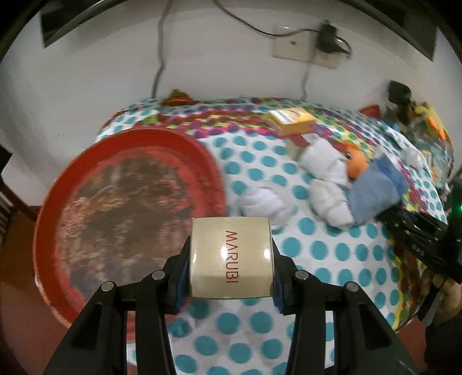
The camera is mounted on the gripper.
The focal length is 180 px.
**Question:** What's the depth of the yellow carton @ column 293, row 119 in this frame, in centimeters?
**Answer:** 28.9 cm

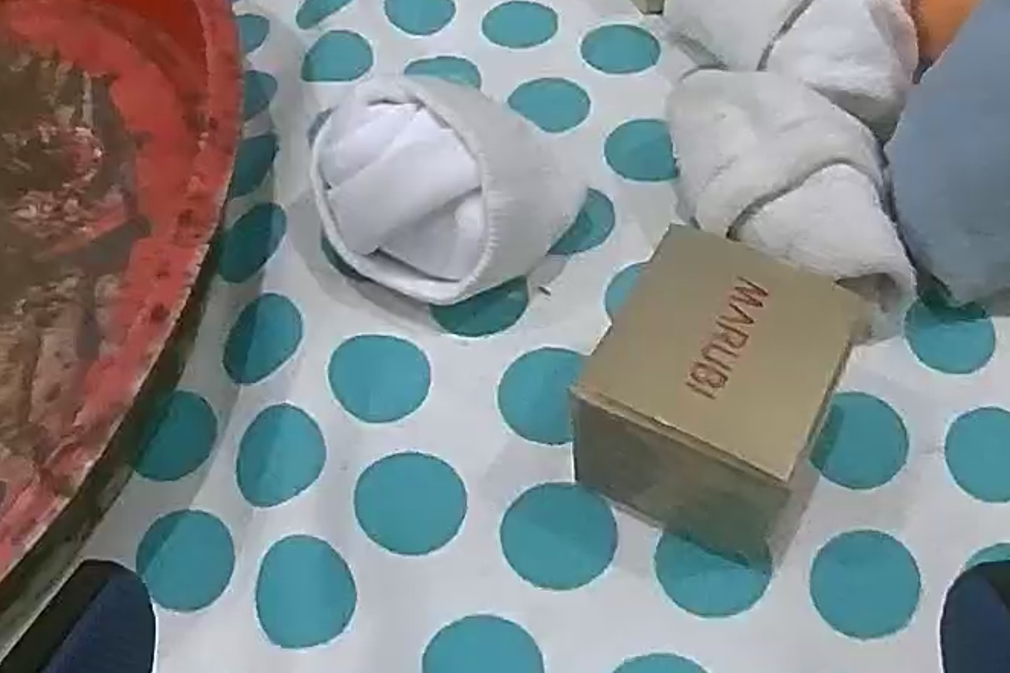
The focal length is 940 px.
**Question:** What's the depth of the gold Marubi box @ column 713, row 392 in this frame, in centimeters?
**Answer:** 16.6 cm

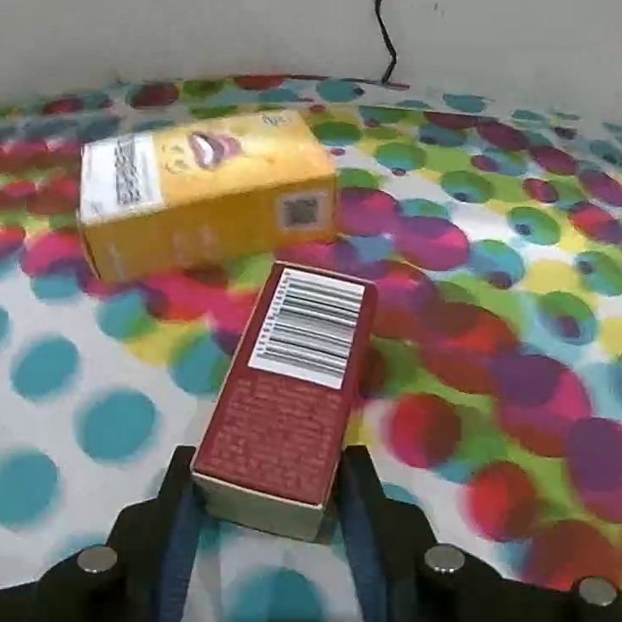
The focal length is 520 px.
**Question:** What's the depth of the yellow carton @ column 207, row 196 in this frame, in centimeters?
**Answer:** 15.8 cm

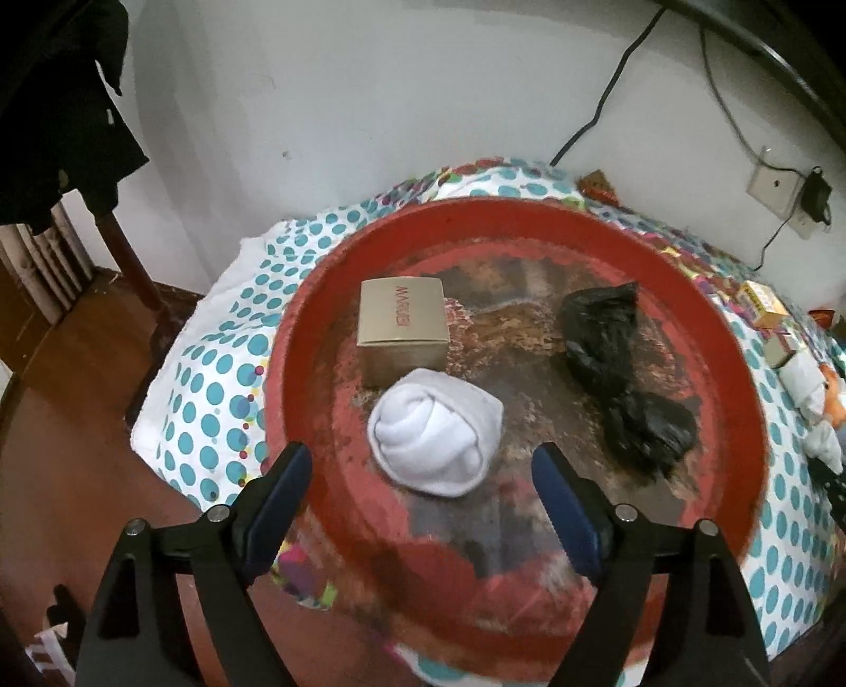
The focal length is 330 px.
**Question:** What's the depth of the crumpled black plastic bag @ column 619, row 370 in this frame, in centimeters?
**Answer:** 15.1 cm

